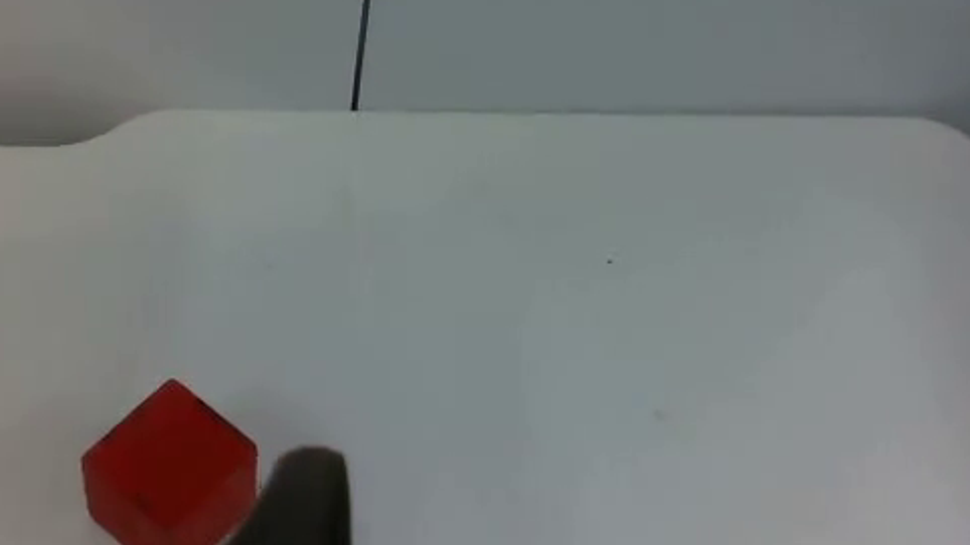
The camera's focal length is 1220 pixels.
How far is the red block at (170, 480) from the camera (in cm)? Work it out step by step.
Physical size ≈ 6.4 cm
Edges: (115, 536), (228, 422)
Size in pixels = √((228 − 115)² + (536 − 422)²) = 161 px
Depth = focal length × physical size / size in pixels = 1220 × 6.4 / 161 = 48.5 cm
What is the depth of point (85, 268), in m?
0.602
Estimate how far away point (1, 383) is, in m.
0.551
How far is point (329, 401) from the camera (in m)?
0.564
